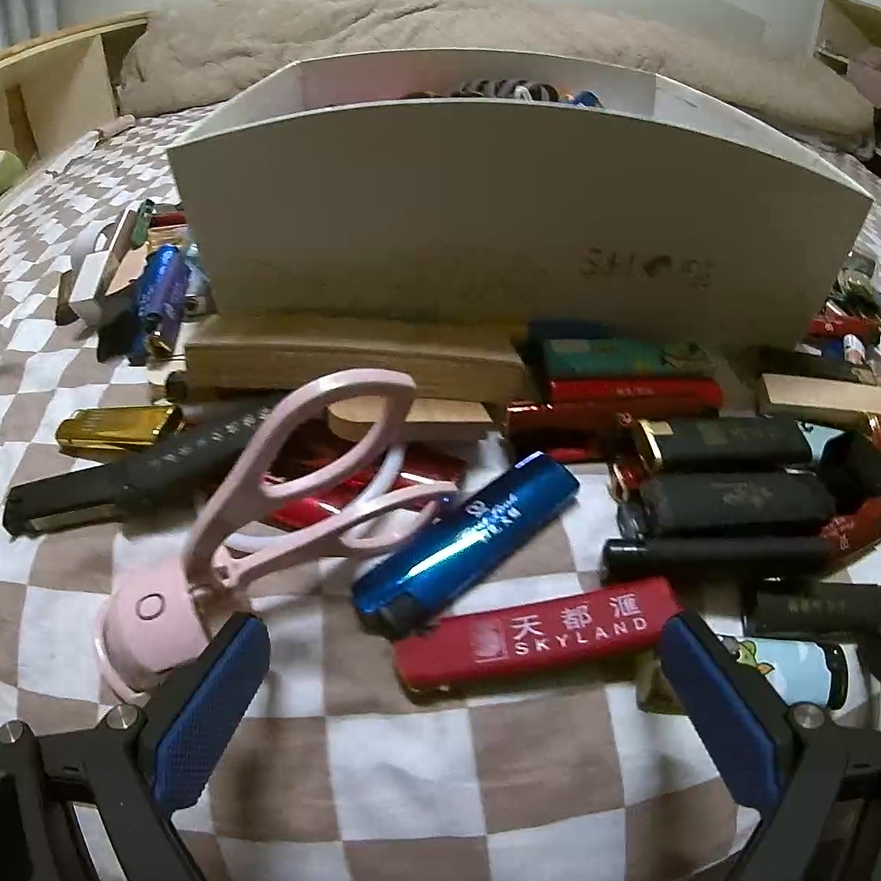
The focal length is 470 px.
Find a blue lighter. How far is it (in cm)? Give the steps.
Pixel: (465, 543)
Edges: (362, 625), (569, 470)
Span in the image = √((569 - 362)² + (625 - 470)²) = 259 px
Real span ≈ 8.2 cm
Depth = focal length × real span / span in the image = 470 × 8.2 / 259 = 14.9 cm
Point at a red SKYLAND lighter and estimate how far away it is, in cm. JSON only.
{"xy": [537, 634], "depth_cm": 11.9}
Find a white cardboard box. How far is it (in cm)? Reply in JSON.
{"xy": [465, 212], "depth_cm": 14.4}
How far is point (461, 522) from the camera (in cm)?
14.2
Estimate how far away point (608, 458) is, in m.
0.169
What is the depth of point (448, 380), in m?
0.161
